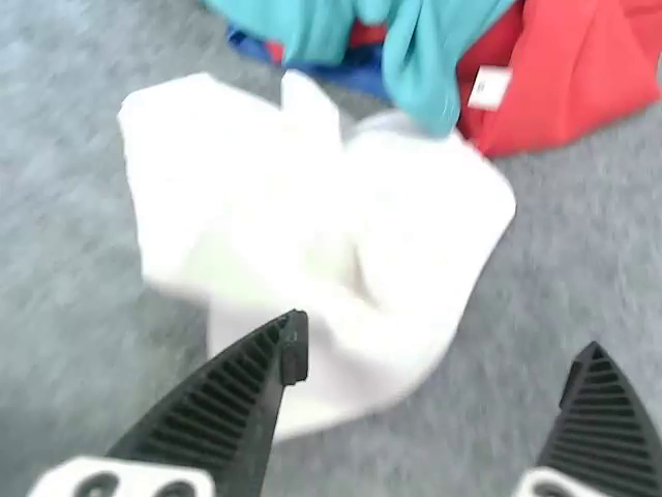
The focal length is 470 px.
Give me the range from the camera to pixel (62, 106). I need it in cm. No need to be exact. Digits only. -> 23
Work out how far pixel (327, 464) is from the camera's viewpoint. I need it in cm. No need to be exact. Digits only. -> 24
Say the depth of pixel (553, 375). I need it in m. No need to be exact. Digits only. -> 0.26
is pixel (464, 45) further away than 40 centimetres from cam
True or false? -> false
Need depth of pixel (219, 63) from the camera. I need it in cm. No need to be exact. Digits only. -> 23
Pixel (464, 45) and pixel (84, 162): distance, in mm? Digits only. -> 180
